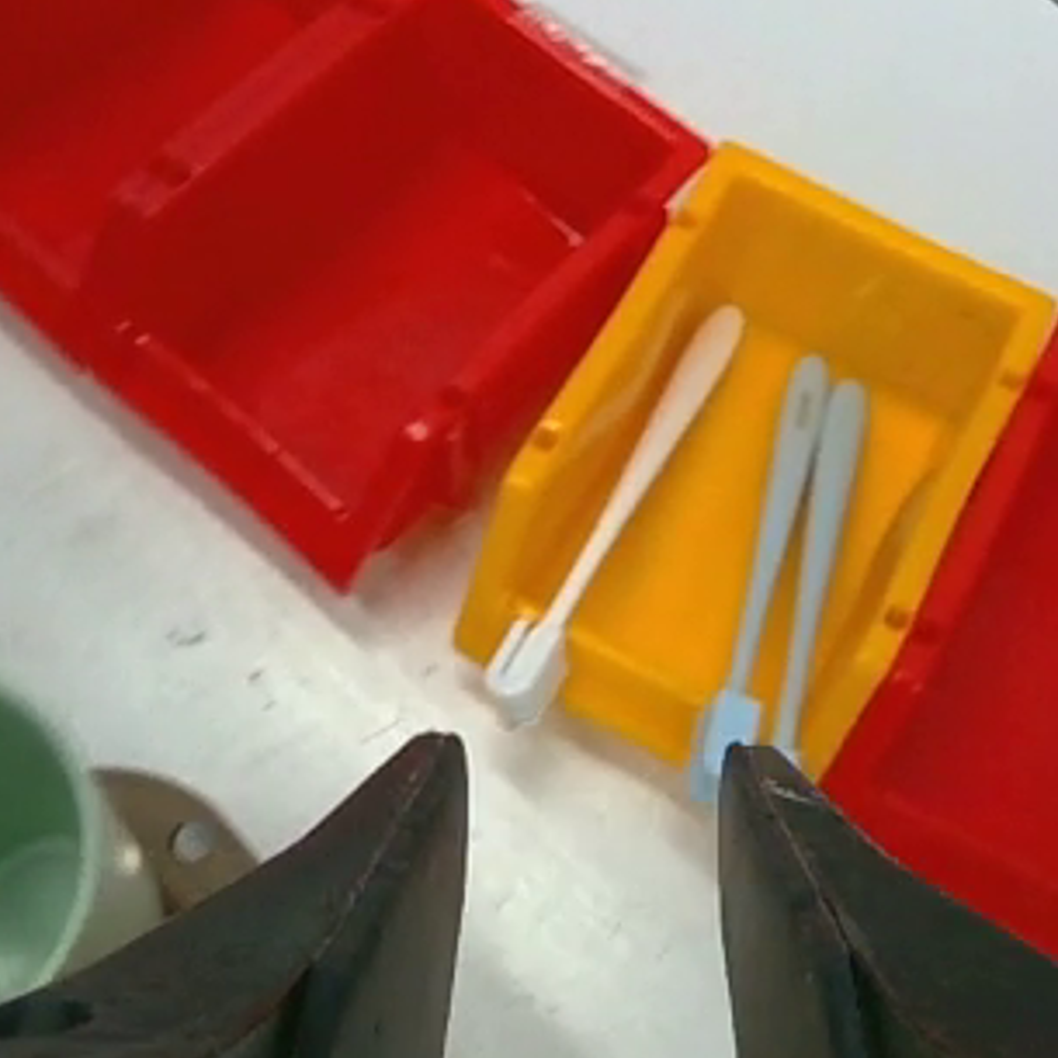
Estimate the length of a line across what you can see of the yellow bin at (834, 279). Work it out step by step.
Physical span ≈ 17.9 cm
Edge pixels: (619, 732), (870, 217)
Span in the image = √((870 - 619)² + (732 - 217)²) = 573 px
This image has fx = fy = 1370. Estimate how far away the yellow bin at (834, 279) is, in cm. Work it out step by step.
Distance from the camera = focal length · physical span / span in the image = 1370 · 17.9 / 573 = 42.8 cm
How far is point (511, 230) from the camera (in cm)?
50.5
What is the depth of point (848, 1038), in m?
0.076
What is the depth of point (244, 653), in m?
0.450
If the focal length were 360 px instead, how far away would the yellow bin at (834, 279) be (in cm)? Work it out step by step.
Distance from the camera = focal length · physical span / span in the image = 360 · 17.9 / 573 = 11.2 cm
